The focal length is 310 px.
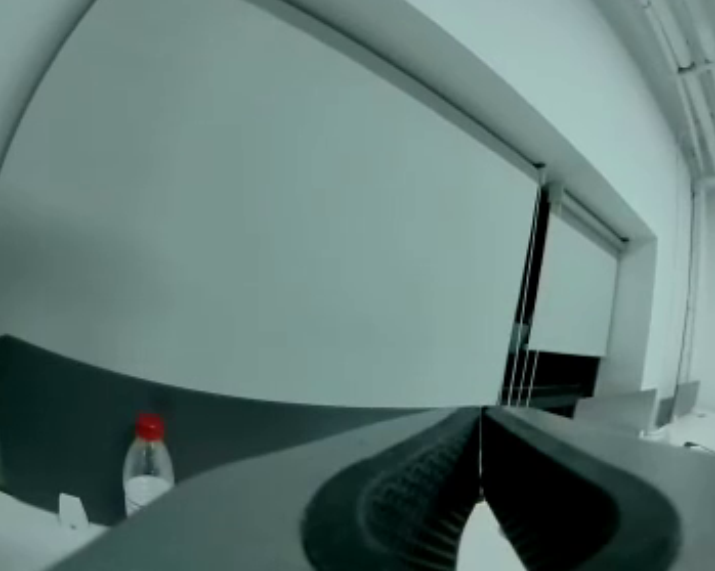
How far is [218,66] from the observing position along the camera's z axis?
0.522m

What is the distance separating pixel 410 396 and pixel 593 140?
3.170ft

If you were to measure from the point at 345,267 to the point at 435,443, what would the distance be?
0.569 meters

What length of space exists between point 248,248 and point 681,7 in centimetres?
204.3

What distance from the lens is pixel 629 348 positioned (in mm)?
1055

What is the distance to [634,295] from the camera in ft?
3.513

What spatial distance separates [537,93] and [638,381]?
4.347ft

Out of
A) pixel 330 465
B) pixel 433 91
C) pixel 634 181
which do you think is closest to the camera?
pixel 330 465

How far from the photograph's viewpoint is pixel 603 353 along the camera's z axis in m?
1.144

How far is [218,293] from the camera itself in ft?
1.873

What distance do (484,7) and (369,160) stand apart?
49.6 cm

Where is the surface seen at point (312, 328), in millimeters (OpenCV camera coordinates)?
(-89, 83, 633)

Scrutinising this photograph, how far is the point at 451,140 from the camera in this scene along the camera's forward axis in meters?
0.706

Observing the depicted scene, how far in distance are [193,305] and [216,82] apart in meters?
0.398

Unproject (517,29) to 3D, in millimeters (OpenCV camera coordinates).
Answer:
(370, -689, 580)

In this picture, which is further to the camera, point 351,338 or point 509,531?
point 351,338

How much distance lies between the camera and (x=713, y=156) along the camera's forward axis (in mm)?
1089

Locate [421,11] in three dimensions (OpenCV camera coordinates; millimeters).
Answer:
(84, -553, 484)

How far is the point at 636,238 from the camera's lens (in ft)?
3.512

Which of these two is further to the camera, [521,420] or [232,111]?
[232,111]

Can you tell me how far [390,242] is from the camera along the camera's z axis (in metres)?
0.673

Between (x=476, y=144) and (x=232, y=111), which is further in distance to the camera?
(x=476, y=144)

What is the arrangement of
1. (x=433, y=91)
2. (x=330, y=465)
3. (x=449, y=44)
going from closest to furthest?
(x=330, y=465) < (x=449, y=44) < (x=433, y=91)
